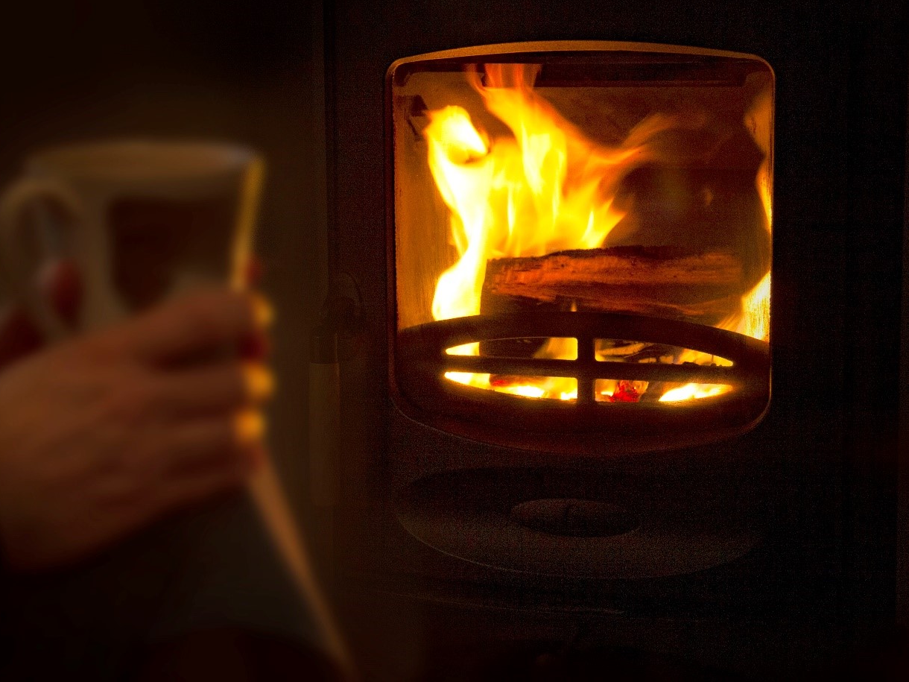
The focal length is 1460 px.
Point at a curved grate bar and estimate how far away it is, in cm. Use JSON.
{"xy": [586, 364], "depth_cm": 109.5}
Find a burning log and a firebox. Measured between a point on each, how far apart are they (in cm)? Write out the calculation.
Burning log: pixel (618, 283), depth ≈ 110.8 cm
Firebox: pixel (581, 243), depth ≈ 112.6 cm
Difference in the image plane ≈ 4.1 cm
Depth difference = 112.6 − 110.8 = 1.8 cm
Straight-line distance = √(difference in the image plane² + depth difference²) = √(4.1² + 1.8²) = 4.5 cm
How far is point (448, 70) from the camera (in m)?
1.114
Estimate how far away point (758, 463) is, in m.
1.083
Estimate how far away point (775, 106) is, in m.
1.048
